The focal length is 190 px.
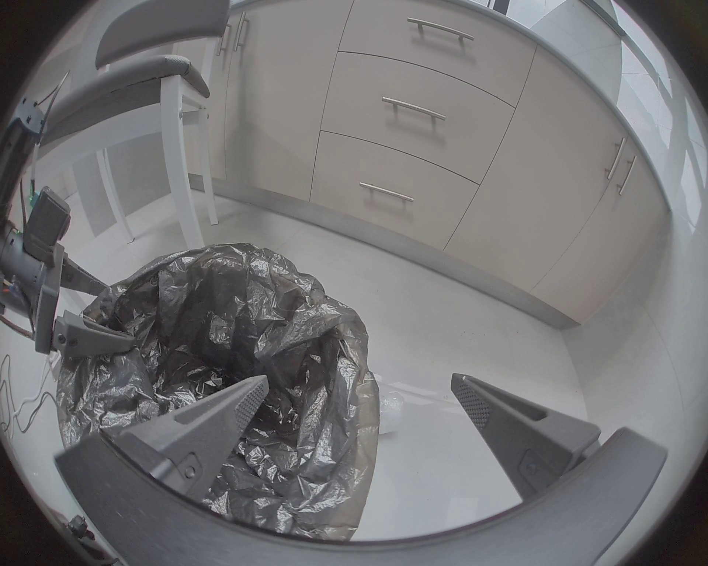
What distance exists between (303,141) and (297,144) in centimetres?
2.4

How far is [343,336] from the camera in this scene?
0.388 ft

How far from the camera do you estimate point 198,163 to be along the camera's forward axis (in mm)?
569

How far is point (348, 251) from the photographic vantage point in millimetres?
636

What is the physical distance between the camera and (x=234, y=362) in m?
0.189

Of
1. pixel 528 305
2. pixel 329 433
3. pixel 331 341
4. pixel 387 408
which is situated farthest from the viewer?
pixel 528 305

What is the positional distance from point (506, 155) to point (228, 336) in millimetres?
651

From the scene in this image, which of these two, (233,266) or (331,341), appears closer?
(331,341)

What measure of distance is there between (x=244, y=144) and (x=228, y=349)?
672mm

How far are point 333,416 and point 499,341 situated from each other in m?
0.636

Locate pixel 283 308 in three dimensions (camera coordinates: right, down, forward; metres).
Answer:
(-0.053, 0.019, 0.137)

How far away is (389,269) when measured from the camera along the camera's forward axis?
615 mm

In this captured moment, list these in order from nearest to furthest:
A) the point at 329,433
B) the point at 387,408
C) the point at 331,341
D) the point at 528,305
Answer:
the point at 329,433 < the point at 331,341 < the point at 387,408 < the point at 528,305

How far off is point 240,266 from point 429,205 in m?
0.505

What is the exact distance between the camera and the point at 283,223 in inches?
26.23

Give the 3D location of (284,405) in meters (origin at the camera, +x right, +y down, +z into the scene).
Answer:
(-0.084, 0.147, 0.200)

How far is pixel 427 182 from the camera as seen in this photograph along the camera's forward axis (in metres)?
0.452

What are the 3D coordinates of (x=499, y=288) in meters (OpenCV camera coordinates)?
(0.567, 0.016, 0.634)

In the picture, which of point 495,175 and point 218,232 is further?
point 218,232

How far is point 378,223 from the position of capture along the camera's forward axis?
57.2 cm

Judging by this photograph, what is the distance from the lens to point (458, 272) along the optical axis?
2.126ft
